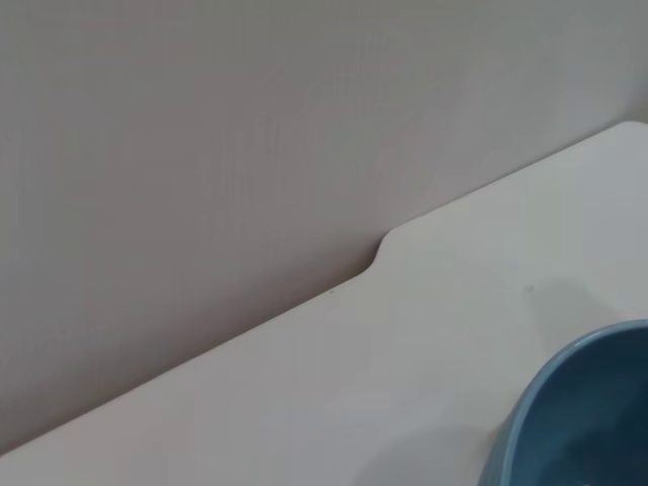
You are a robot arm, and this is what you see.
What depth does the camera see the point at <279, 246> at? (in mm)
~384 millimetres
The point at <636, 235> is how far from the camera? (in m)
~0.487 metres
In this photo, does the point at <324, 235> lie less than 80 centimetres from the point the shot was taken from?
yes
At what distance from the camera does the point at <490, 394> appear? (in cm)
~35.0 centimetres
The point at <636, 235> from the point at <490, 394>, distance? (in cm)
~22.4 centimetres
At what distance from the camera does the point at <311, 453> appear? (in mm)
~309 millimetres
